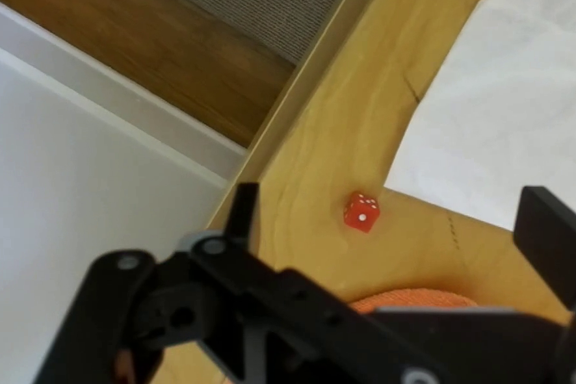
### To pick up the die, how wide is it across? Tell me briefly.
I'd put it at 1.8 cm.

### Range to the die? Tell me briefly.
Maybe 26.0 cm.

